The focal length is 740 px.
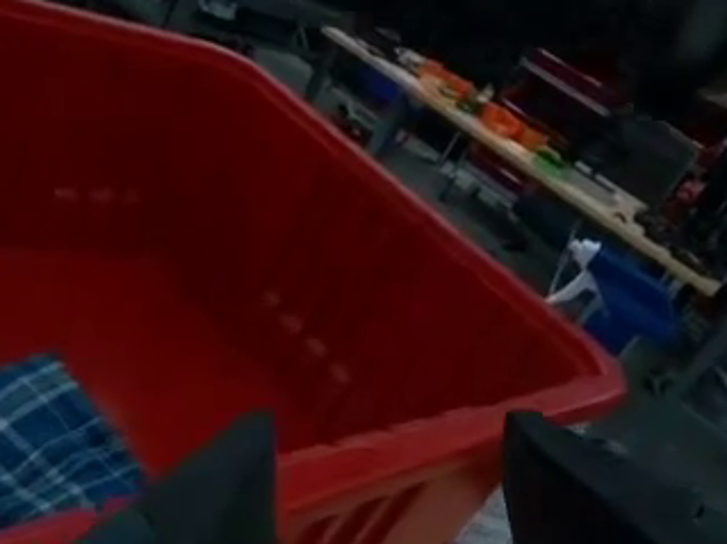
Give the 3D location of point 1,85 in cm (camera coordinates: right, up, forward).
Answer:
(-25.5, 13.1, 51.4)

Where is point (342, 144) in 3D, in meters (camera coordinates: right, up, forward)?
(-0.017, 0.099, 0.582)

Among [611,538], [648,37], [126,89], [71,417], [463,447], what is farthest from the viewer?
[126,89]

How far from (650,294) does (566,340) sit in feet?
0.381

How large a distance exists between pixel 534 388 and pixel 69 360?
13.03 inches

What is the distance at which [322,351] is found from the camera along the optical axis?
58.9cm

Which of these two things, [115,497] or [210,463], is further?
[115,497]

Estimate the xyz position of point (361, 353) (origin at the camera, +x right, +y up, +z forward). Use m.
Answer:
(-0.002, -0.063, 0.565)

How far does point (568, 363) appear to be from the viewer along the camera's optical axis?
0.449m

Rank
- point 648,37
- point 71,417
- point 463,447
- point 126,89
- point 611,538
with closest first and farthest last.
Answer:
1. point 611,538
2. point 648,37
3. point 463,447
4. point 71,417
5. point 126,89

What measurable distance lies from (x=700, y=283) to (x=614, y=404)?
2450 mm

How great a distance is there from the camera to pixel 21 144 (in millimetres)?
549

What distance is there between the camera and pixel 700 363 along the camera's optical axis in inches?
112.64

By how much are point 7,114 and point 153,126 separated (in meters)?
0.123

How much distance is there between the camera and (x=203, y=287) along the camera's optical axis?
677 mm

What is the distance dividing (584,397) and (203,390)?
1.009ft

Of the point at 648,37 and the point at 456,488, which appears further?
the point at 456,488

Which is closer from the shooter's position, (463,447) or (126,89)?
(463,447)

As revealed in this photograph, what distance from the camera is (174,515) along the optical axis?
69mm

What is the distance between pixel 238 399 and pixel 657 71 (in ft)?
1.453

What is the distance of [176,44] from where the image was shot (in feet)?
1.954

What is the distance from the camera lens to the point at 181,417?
21.24 inches

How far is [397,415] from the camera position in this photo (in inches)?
21.25
